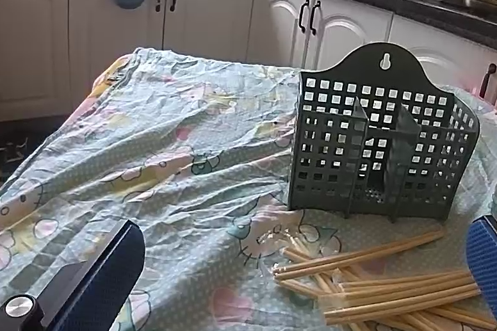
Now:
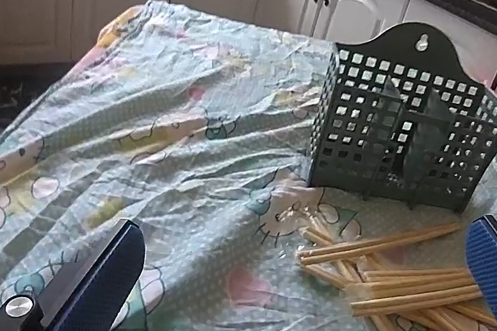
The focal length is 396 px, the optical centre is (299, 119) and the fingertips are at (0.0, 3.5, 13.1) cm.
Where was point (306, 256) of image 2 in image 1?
[280, 272]
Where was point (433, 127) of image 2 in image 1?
[404, 141]
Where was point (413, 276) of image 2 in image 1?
[390, 284]
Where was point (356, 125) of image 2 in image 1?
[329, 148]
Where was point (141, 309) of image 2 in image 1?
[130, 328]
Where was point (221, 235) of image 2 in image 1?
[203, 259]
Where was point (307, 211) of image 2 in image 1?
[287, 233]
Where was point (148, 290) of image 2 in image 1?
[137, 312]
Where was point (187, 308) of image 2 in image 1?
[174, 326]
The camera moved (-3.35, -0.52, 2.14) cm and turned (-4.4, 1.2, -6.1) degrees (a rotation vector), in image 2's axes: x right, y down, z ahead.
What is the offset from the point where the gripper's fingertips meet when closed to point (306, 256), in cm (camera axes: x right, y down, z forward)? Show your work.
Same point in image 1: (280, 272)
Lens distortion: small
With the camera's turn undone = (280, 272) rotated by (4.4, -1.2, 6.1) degrees = (258, 235)
Parallax in x = 258 - 306 = -48 px
Pixels from centre = 258 - 299 = -41 px
Depth = (focal length * move right - pixels from centre * move ahead) / parallax = (396 * (-3.35) - (-41) * 2.14) / (-48) = (-1326.6 - (-87.74)) / (-48) = -1238.86 / (-48) = 25.8 cm
Right of the camera ~ 0.5 cm
Down from the camera ~ 9.3 cm
From the fingertips = (right, down, depth) - fingertips = (0.5, 9.3, 25.8) - (0.0, 3.5, 13.1) = (0.5, 5.8, 12.7) cm
Between the fingers? no
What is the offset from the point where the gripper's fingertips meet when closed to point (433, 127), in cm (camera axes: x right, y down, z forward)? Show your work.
Same point in image 1: (404, 141)
Lens distortion: too large to triangulate
Depth by eye ~ 33.7 cm
Right of the camera ~ 11.9 cm
Down from the camera ~ 0.7 cm
From the fingertips = (right, down, depth) - fingertips = (11.9, 0.7, 33.7) - (0.0, 3.5, 13.1) = (11.9, -2.8, 20.6) cm
Between the fingers? no
